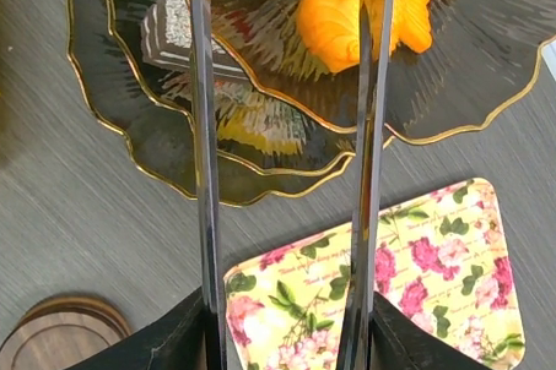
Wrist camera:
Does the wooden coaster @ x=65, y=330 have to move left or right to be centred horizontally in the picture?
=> right
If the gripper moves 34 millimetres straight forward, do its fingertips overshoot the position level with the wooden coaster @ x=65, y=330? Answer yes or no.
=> no
